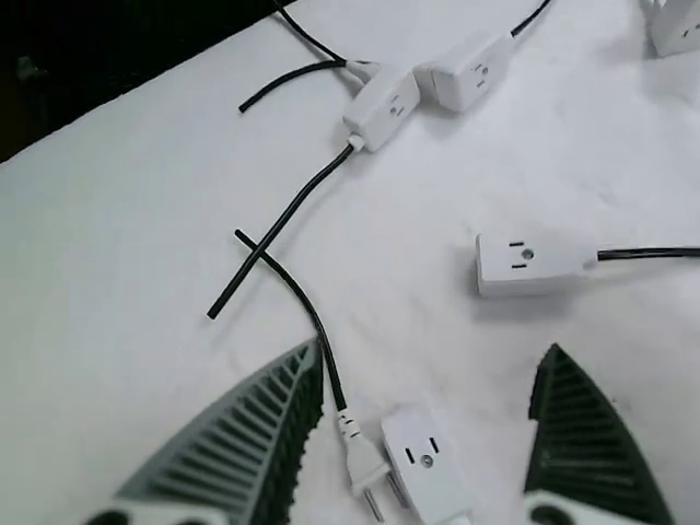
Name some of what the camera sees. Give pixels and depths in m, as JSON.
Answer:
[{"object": "loose two-prong plug", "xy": [366, 476], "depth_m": 0.221}, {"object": "white outlet socket", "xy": [431, 465], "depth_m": 0.203}]

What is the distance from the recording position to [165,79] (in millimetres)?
320

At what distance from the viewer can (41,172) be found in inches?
12.57

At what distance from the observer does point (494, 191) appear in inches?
9.87

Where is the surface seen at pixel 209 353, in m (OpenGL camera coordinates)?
(-0.067, -0.051, -0.257)

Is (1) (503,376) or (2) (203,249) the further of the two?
(2) (203,249)

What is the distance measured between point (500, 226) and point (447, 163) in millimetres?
44

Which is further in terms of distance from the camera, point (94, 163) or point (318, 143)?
point (94, 163)

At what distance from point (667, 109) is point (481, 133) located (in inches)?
3.50

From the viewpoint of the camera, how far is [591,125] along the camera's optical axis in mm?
251

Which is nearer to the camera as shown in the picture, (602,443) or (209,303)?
(602,443)

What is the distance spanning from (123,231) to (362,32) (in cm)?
18.5

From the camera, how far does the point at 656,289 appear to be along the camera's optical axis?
221mm

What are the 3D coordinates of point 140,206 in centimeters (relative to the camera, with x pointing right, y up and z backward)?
(-11.8, 2.9, -29.5)

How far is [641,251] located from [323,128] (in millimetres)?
172

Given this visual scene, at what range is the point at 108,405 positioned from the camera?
0.261 m

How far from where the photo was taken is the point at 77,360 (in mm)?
274

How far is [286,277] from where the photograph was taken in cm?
25.9
